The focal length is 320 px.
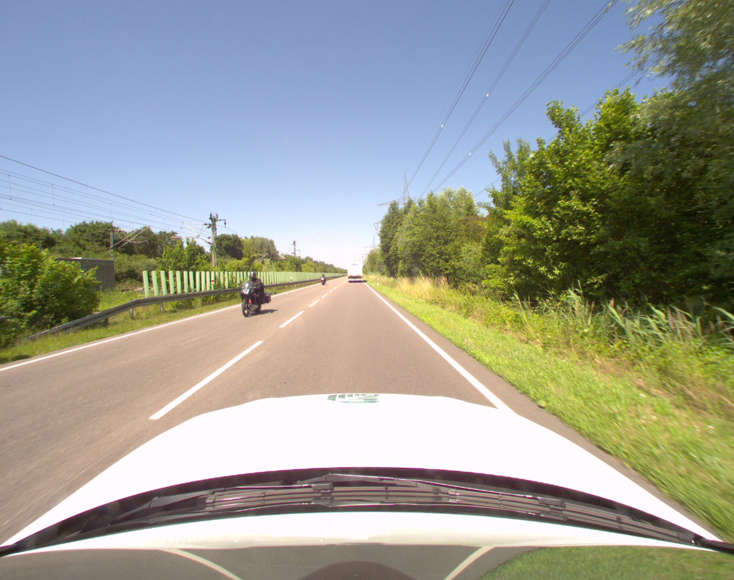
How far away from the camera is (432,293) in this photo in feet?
56.0

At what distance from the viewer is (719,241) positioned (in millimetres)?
7146

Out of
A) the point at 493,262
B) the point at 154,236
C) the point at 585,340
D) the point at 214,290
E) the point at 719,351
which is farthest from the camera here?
the point at 154,236

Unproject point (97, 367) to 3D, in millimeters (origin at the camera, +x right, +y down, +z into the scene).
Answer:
(-4681, 1318, 5377)

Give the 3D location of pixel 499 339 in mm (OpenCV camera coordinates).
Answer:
(2944, 1074, 7399)

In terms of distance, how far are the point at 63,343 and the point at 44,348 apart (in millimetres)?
461

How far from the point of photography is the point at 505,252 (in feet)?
43.2

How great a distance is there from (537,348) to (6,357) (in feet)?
33.1

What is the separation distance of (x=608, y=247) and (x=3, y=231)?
18.7 m

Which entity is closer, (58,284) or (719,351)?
(719,351)

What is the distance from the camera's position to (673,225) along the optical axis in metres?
7.90

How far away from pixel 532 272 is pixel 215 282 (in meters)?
18.4

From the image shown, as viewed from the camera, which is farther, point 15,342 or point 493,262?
point 493,262

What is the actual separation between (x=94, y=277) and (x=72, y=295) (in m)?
1.10

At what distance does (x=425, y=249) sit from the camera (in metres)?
26.8

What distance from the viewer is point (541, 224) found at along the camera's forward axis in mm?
10119

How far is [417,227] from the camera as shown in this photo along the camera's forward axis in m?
28.6

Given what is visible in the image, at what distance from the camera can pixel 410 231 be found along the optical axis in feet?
104

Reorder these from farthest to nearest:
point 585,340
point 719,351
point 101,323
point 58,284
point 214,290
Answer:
point 214,290 > point 101,323 > point 58,284 > point 585,340 > point 719,351

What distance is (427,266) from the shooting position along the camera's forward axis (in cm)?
2698

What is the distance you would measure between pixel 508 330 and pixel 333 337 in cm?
465

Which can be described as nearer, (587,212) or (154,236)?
(587,212)

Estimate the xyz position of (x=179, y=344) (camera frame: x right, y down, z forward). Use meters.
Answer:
(-4.28, 1.21, 7.14)
